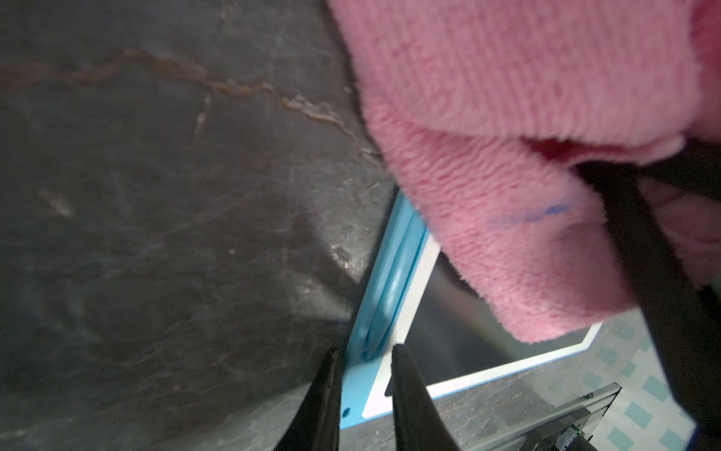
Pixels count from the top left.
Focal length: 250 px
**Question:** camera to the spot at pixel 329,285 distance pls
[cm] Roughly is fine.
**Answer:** 8 cm

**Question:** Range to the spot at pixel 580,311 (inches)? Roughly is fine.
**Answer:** 4 in

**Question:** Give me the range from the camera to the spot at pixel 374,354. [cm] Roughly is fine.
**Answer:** 10 cm

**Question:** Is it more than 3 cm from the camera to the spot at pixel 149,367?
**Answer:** Yes

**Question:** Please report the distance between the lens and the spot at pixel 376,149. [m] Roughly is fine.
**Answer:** 0.07 m

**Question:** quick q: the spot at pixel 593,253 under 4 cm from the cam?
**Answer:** No

